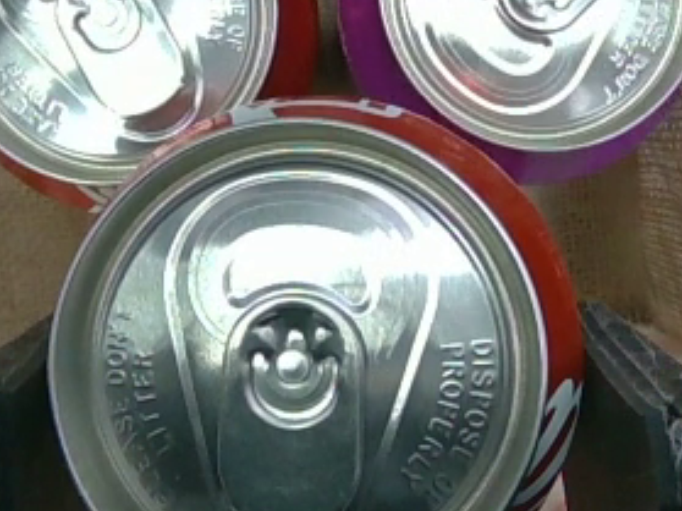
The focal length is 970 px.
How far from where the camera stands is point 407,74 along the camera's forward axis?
0.500 ft

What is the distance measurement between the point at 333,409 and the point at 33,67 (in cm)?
8.1

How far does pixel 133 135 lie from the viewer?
5.98 inches

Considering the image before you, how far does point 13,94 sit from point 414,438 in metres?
0.088

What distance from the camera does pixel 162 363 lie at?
0.345 ft

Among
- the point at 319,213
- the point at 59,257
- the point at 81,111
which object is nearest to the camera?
the point at 319,213

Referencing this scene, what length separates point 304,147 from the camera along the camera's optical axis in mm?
102

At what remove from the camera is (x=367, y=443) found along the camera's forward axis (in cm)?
10.4

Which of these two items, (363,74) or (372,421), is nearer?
(372,421)

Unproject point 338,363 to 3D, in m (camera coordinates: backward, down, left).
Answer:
(-0.103, 0.011, 0.000)

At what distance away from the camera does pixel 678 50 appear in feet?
0.496

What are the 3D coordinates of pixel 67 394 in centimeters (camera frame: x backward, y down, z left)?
(-10.6, 1.5, 3.0)

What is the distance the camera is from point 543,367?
4.04 inches

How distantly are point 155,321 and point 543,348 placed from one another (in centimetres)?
4.2

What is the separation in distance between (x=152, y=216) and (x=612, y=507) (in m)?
0.060

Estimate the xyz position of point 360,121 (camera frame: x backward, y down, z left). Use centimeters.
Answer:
(-10.2, -1.4, -0.2)

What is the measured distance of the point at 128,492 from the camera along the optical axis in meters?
0.107

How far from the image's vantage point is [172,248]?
0.343 feet

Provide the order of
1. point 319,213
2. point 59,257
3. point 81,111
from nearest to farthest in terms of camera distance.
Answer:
point 319,213
point 81,111
point 59,257

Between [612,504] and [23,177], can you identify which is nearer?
[612,504]

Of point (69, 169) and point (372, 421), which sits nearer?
point (372, 421)
